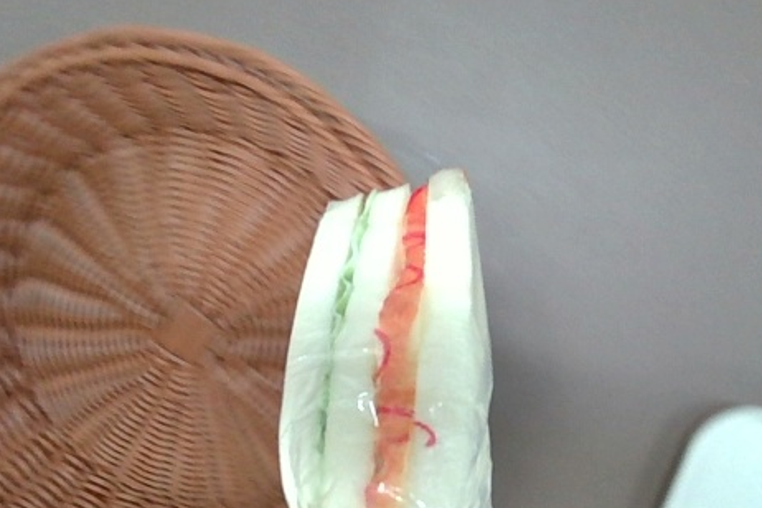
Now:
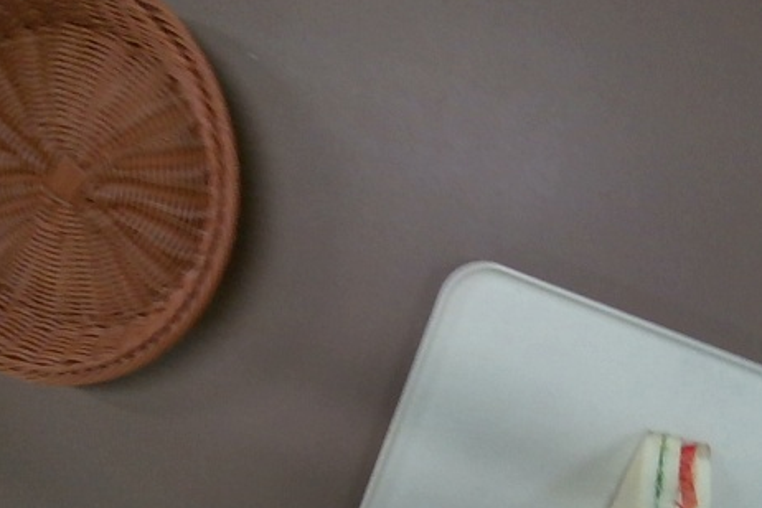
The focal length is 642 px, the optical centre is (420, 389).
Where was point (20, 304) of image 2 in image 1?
[124, 488]
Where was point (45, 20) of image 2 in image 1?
[153, 127]
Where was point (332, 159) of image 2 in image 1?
[542, 288]
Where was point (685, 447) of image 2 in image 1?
out of view
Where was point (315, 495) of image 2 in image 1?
out of view
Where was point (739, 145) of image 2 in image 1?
out of view
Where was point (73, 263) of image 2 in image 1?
[197, 436]
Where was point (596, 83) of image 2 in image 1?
out of view
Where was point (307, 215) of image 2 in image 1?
[508, 359]
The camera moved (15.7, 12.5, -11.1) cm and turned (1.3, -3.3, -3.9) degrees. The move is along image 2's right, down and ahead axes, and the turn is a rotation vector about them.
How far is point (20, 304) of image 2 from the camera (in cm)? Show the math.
Match in image 1: (124, 488)
Lens distortion: small
Corrected for the turn = (124, 488) rotated by (-1.3, 3.3, 3.9) degrees = (160, 482)
Parallax in y = 482 - 304 = 178 px
Pixels from centre = 482 - 389 = 93 px
Depth = (focal length * move down - pixels from centre * move ahead) / parallax = (642 * 12.5 - 93 * (-11.1)) / 178 = (8025 - (-1032.3)) / 178 = 9057.3 / 178 = 50.9 cm
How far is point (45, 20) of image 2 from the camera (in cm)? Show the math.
Match in image 1: (153, 127)
Lens distortion: small
Corrected for the turn = (153, 127) rotated by (-1.3, 3.3, 3.9) degrees = (215, 133)
Parallax in x = 215 - 45 = 170 px
Pixels from centre = 215 - 420 = -205 px
Depth = (focal length * move right - pixels from centre * move ahead) / parallax = (642 * 15.7 - (-205) * (-11.1)) / 170 = (10079.4 - 2275.5) / 170 = 7803.9 / 170 = 45.9 cm
